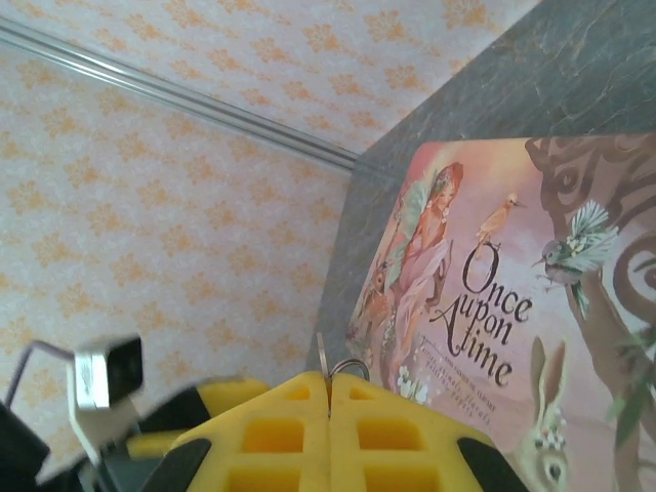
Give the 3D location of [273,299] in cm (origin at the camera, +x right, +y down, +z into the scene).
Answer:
(-11.4, 11.0, 77.1)

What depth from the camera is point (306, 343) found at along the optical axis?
779 millimetres

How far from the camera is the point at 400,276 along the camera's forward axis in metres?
0.283

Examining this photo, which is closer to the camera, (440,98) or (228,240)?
(440,98)

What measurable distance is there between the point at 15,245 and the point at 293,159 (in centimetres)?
50.3

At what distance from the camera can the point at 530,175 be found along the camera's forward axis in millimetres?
188

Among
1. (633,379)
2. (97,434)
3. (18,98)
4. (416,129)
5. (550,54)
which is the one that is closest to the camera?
(633,379)

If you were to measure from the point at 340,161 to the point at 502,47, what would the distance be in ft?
1.485

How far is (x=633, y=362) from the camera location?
0.403ft

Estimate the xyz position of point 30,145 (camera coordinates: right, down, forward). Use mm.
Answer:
(-513, -166, 674)

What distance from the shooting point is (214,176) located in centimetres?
76.7

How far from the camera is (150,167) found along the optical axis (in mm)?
732

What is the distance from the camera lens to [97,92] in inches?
28.33

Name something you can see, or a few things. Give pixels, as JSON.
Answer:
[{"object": "key", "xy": [324, 361]}, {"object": "small ring", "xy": [346, 364]}]

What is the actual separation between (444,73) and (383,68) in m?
0.085

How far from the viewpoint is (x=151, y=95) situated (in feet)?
2.422

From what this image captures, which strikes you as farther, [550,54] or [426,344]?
[550,54]

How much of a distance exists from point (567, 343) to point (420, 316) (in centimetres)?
10.4
